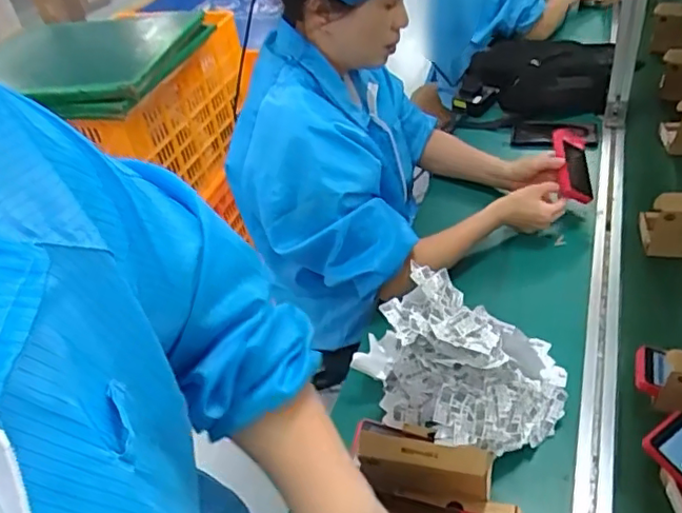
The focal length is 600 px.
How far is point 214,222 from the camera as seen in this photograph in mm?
460

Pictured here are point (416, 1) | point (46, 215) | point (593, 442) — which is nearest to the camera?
point (46, 215)

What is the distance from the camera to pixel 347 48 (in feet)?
3.518

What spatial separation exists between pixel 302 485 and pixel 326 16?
847mm

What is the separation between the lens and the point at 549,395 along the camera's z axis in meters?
0.718

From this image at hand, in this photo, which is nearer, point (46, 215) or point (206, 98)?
point (46, 215)

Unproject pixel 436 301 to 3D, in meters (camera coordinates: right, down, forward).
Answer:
(0.109, 0.052, 0.694)

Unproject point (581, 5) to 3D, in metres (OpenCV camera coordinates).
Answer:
(0.811, -0.845, 2.041)

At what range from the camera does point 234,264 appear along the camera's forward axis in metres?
0.451

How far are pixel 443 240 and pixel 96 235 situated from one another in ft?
2.548

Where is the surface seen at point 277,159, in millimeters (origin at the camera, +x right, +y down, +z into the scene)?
(-105, -160, 999)

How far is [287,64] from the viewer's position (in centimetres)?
107.5

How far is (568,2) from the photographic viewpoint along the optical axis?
200.5cm

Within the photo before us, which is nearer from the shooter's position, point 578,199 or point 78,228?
point 78,228

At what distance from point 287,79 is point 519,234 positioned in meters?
0.479

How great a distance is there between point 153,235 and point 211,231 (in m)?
0.086

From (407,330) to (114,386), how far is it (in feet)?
1.396

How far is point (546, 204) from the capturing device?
0.972 m

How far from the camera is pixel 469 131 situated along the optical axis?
1.387 metres

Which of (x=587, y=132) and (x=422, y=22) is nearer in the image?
(x=587, y=132)

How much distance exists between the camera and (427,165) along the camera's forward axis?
127.0cm

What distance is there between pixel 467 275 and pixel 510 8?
1.153m

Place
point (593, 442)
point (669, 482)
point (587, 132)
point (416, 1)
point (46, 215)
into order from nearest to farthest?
point (46, 215) < point (669, 482) < point (593, 442) < point (587, 132) < point (416, 1)
